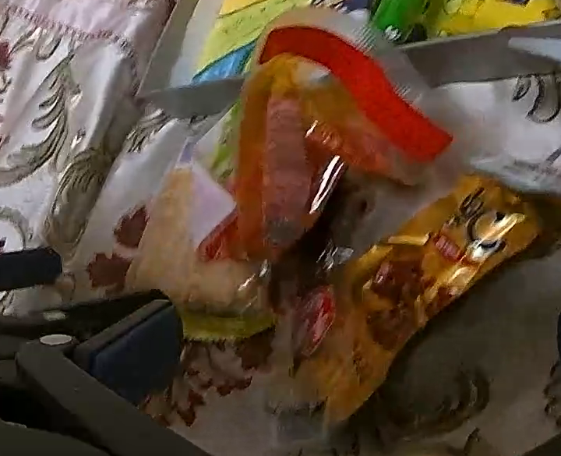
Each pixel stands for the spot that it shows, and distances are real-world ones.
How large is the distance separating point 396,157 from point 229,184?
66 mm

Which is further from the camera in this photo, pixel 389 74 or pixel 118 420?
pixel 389 74

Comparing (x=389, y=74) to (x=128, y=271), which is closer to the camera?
(x=389, y=74)

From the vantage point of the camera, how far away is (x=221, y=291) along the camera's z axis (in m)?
0.237

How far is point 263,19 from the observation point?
37.4cm

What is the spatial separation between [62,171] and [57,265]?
119 millimetres

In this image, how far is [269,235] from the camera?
20.9 centimetres

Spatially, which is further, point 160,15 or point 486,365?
point 160,15

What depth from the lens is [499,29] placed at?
219 millimetres

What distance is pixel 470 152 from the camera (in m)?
0.215

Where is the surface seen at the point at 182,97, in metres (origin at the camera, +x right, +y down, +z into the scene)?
(-0.063, -0.082, 0.361)

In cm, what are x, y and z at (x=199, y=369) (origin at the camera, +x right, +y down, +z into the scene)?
(-3.4, 5.9, 23.6)

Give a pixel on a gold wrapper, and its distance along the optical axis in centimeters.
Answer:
(434, 260), 18.1 centimeters

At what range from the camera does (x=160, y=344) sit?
12.2 centimetres

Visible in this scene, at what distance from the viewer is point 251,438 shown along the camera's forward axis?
198 mm

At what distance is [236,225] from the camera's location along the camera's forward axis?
213mm

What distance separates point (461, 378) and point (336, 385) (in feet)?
0.136

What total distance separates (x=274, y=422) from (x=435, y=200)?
9.8 cm
